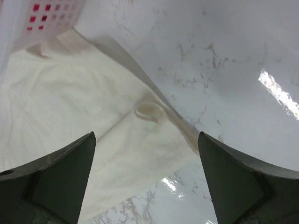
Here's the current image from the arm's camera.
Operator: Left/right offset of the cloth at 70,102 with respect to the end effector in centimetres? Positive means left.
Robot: +11.3
